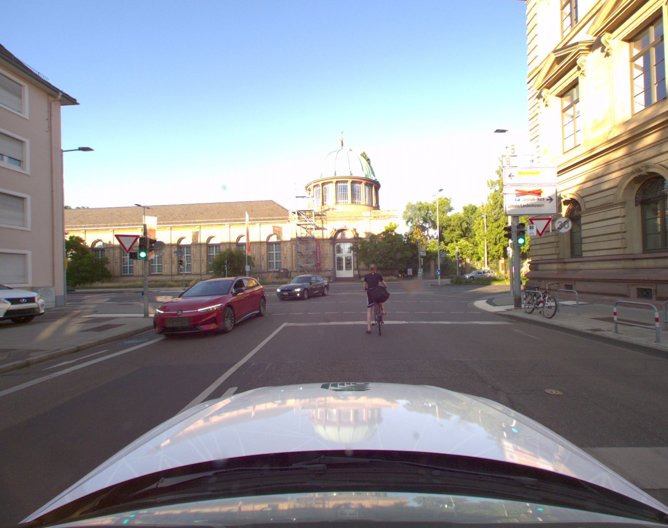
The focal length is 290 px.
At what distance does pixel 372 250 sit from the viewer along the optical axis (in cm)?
3995

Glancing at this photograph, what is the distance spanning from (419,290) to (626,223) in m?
13.1

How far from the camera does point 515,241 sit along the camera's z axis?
4328 cm

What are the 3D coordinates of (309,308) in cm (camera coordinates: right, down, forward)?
(-111, 194, 1304)

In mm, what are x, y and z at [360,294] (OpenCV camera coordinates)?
(1773, 2079, 20015)

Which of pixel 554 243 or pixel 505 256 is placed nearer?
pixel 554 243

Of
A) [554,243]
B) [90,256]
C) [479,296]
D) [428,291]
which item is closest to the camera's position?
[554,243]

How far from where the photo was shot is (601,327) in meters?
6.84

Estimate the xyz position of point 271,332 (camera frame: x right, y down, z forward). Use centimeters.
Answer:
(-170, 182, 797)

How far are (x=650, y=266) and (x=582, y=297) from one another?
98.9 inches

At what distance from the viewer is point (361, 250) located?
4110cm

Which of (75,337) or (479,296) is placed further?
(479,296)

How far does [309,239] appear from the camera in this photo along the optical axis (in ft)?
148

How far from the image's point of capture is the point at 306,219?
44.7 m

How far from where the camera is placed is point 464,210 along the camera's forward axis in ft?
243

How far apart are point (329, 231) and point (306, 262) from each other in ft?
19.4

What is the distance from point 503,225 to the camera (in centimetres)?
4493

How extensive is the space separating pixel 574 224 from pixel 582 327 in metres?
8.32

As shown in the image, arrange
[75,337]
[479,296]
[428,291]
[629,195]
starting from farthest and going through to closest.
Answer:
[428,291] > [479,296] > [629,195] > [75,337]

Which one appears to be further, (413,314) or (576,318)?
(413,314)

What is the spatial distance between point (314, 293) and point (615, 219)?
47.0 feet

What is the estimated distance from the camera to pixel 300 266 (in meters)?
45.1

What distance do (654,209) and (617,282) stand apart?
9.09ft
